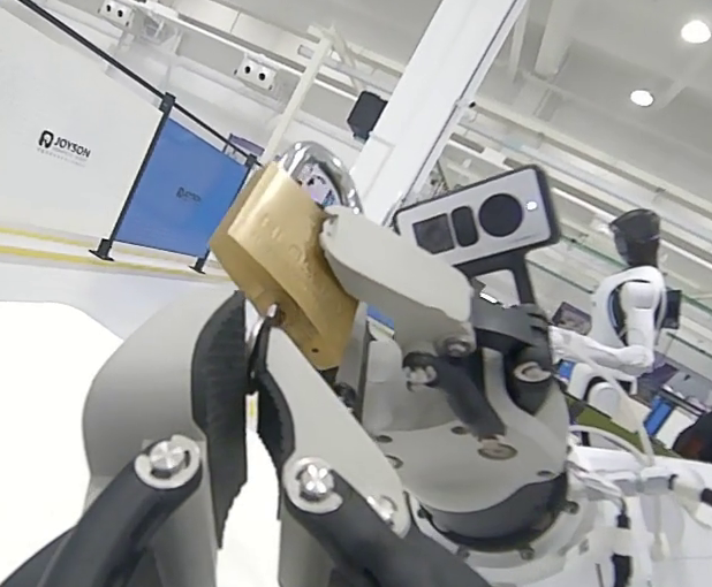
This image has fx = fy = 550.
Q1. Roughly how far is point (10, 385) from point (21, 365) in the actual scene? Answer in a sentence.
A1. Point (10, 385) and point (21, 365) are 0.05m apart.

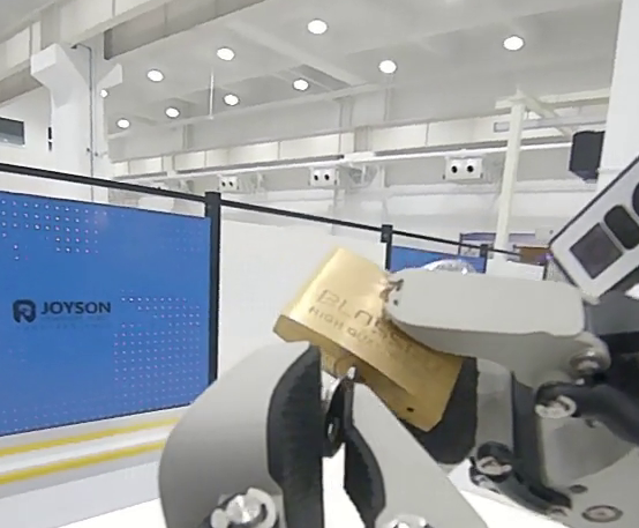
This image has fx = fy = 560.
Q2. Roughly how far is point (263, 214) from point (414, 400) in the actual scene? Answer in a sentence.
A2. Point (263, 214) and point (414, 400) are 2.99m apart.

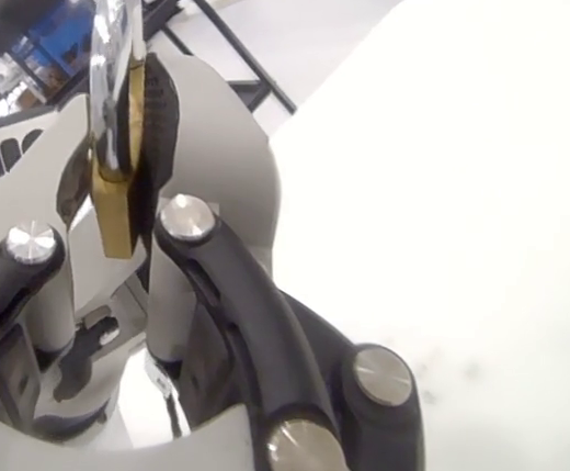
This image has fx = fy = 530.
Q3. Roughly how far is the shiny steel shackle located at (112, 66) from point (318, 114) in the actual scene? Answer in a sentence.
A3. The shiny steel shackle located at (112, 66) and point (318, 114) are 0.55m apart.

